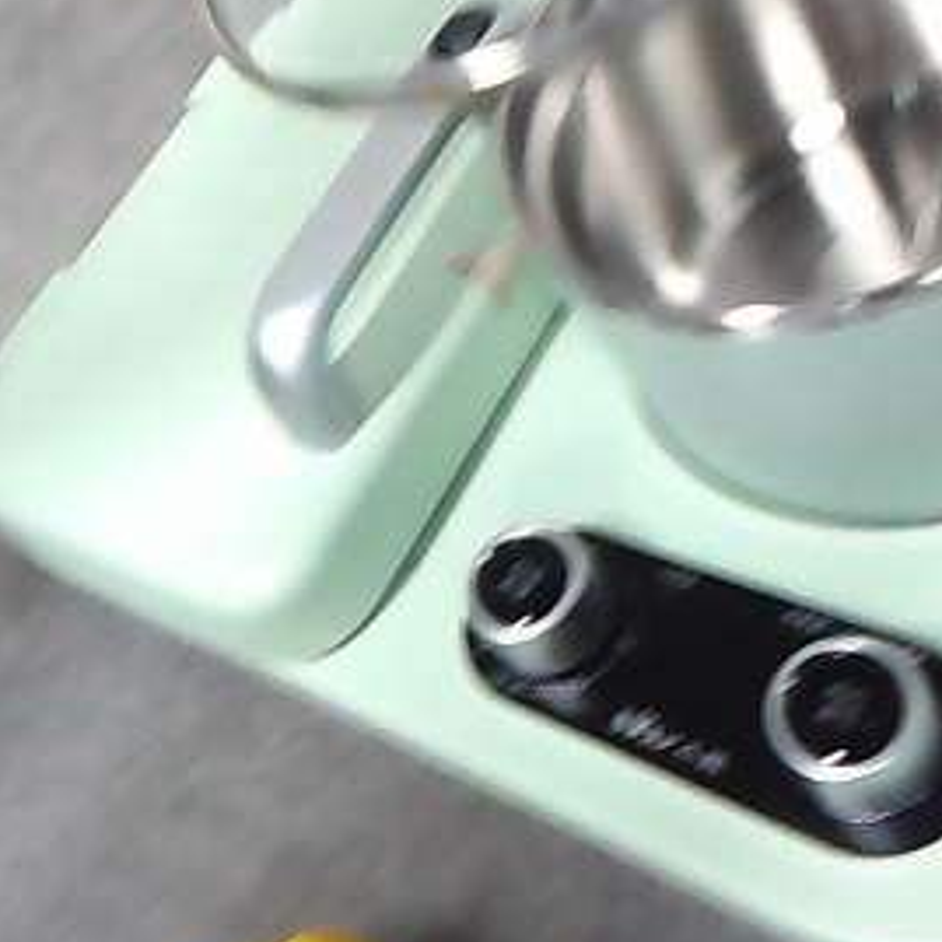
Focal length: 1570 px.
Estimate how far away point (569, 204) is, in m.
0.38
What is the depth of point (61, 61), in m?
0.80
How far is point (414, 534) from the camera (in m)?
0.43
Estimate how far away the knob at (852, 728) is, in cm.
32.1
